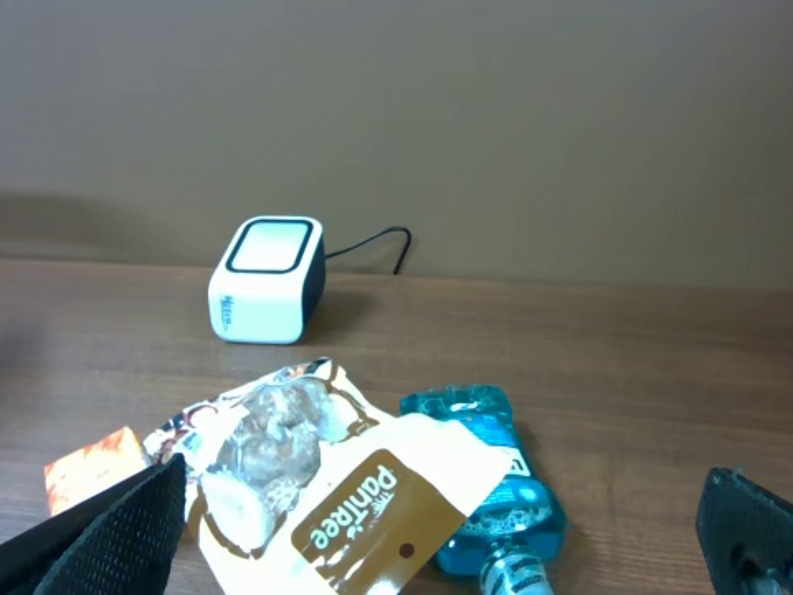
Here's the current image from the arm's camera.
Q1. If a person described the white barcode scanner located at [268, 280] as being to the left of the blue bottle located at [509, 536] here, did they make an error?
A1. No.

Q2. Suppose two grippers wait at opposite side edges of the image. Which one, right or left, has the shorter reach to the white barcode scanner located at [268, 280]?
A2. Left.

Q3. Sweeping upward from the bottom border of the picture, would the white printed label located at [517, 470] be reached before the white barcode scanner located at [268, 280]?
A3. Yes.

Q4. Suppose a depth-based mist overlay is applied to the picture. Which of the blue bottle located at [509, 536] or the white barcode scanner located at [268, 280] would be hidden more by the mist?
A4. The white barcode scanner.

